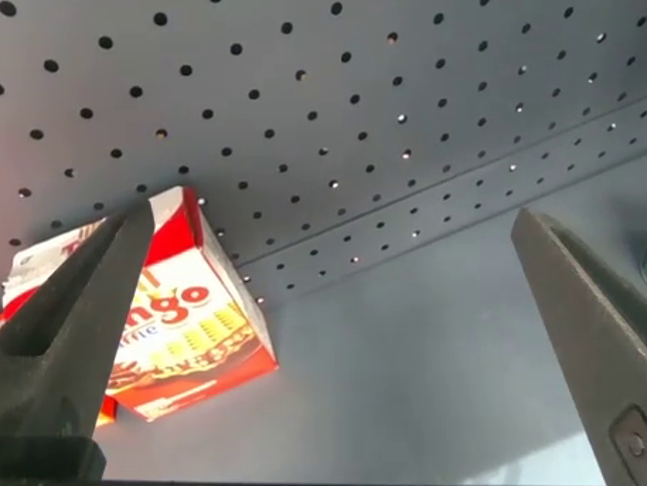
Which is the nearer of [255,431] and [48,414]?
[48,414]

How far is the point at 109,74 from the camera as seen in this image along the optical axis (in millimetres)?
198

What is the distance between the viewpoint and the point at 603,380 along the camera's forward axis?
0.307ft

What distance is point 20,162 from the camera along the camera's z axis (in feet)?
0.69

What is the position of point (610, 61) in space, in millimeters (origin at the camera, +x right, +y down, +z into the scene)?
(174, -110, 293)

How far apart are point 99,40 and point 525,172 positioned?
27.7cm

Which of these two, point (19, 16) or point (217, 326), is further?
point (217, 326)

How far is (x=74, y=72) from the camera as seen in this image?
19.2cm

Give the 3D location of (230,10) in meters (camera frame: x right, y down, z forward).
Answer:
(-0.039, -0.099, 0.198)

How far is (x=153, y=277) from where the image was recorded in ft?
0.70

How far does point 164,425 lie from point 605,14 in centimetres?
36.0

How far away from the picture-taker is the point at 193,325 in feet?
0.82

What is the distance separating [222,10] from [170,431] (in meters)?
0.25

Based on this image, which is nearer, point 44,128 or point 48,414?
point 48,414

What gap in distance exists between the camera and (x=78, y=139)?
212 mm

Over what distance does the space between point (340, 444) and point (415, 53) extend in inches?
8.66

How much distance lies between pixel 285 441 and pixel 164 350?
0.09m

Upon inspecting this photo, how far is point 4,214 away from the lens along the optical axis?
22.3 cm

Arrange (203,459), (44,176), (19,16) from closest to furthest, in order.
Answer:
(19,16)
(44,176)
(203,459)

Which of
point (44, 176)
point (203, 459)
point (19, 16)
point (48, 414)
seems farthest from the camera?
point (203, 459)

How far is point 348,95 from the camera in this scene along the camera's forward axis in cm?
24.7

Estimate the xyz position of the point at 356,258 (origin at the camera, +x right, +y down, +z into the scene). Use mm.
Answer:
(24, 11, 338)

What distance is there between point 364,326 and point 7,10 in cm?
25.7
